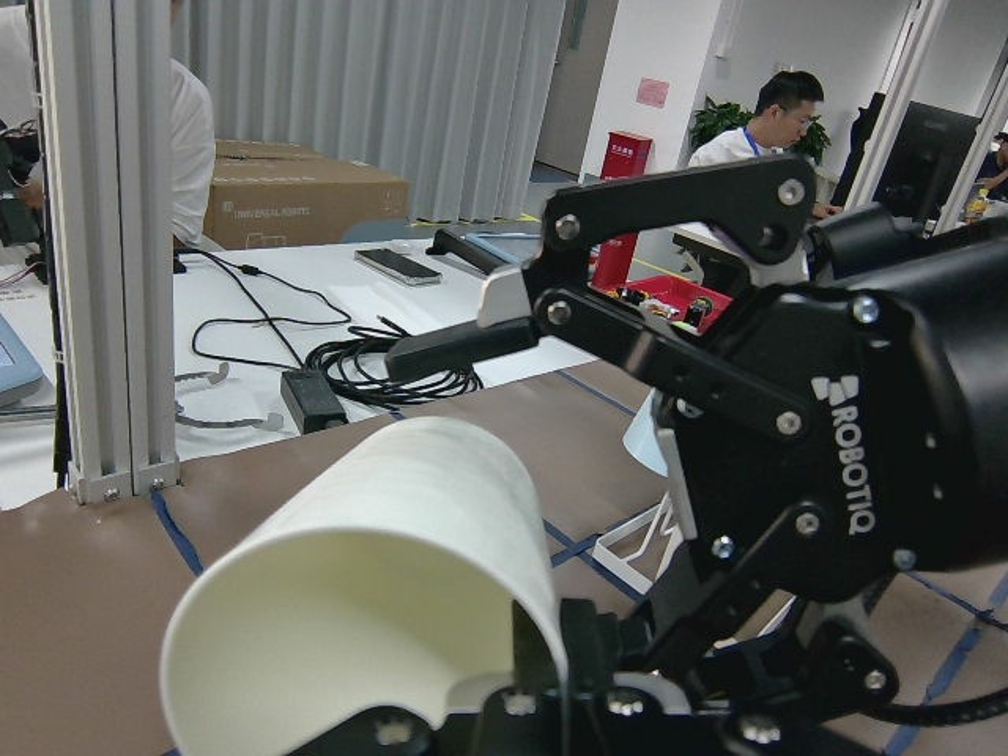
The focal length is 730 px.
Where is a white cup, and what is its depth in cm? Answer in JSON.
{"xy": [369, 597], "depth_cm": 18.7}
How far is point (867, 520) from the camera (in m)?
0.172
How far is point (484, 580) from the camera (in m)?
0.191
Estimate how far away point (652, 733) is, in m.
0.107
